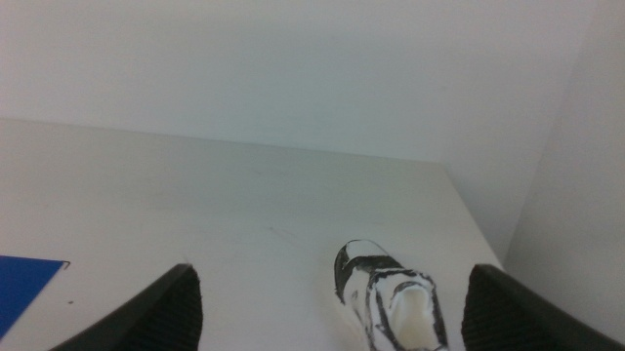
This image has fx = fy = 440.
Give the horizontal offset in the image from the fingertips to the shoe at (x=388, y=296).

Right: 4.1 centimetres.

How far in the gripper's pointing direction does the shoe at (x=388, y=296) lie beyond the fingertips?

About 13.0 centimetres.

